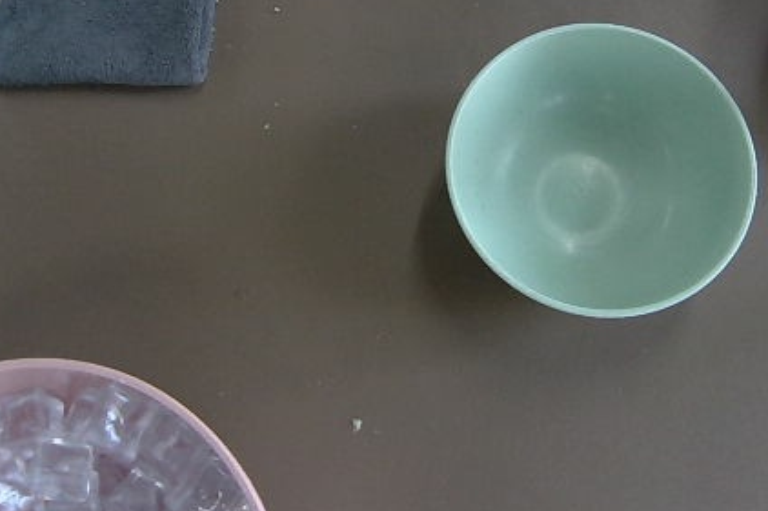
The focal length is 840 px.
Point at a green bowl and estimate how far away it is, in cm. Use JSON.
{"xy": [603, 153], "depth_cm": 41.7}
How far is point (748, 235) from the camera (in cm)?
41.3
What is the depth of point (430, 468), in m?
0.39
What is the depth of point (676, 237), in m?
0.39
